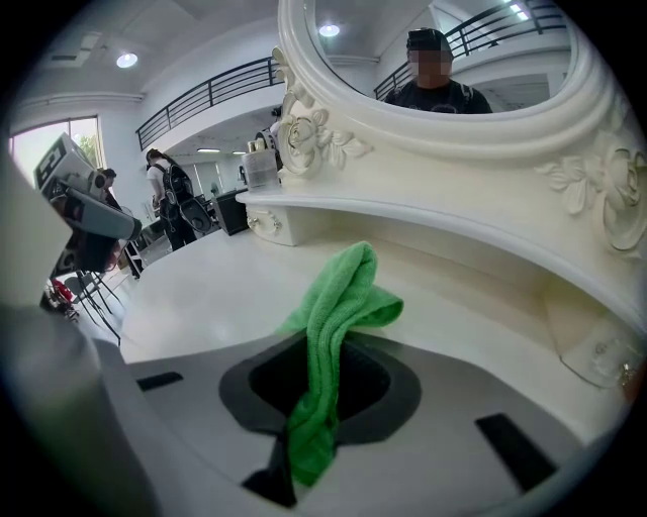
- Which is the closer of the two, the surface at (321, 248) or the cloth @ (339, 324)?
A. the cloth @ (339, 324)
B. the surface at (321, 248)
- A
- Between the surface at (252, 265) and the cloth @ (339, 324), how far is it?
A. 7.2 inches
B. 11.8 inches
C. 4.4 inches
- A
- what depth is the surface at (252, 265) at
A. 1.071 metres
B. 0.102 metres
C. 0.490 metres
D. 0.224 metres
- D
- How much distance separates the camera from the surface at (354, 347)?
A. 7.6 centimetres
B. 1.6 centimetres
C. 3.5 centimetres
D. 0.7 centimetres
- A
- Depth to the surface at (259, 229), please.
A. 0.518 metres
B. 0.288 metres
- B
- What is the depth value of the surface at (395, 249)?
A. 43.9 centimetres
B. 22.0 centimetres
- B
